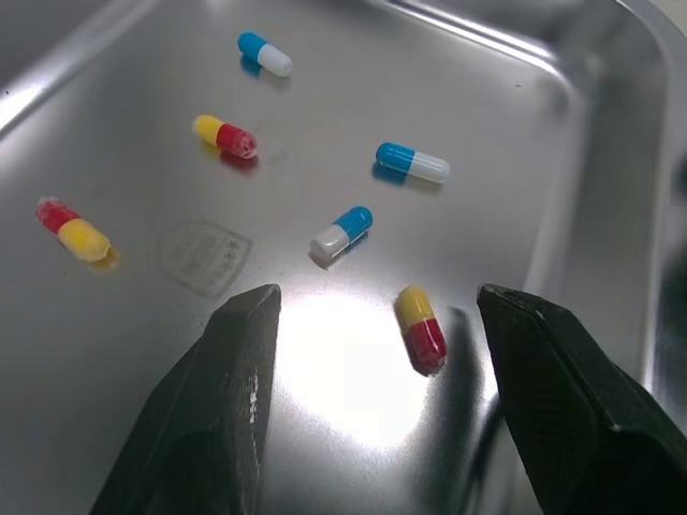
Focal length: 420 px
- How far does the surface at (x=600, y=102) lie from the point of view of this shot?
- 14.3 cm
- From where the camera sits, does the surface at (x=496, y=186) lie nearer than the surface at (x=522, y=91)? Write 1 for yes and 0 for no.
- 1
- Please estimate how far the surface at (x=493, y=407) lies from the surface at (x=507, y=412).
- 0.5 cm
- What distance is the surface at (x=323, y=85) from the camera at?
- 14.7 cm
- How far are the surface at (x=522, y=91) and the surface at (x=323, y=85) from each other?
- 7.3 cm
- Estimate how far from the lens the surface at (x=493, y=407) is.
- 10.1 cm
- How far does the camera sit from the surface at (x=376, y=420)?
- 9.9 cm
- Please give distance of the surface at (x=496, y=186) from the surface at (x=376, y=420).
- 8.0 cm
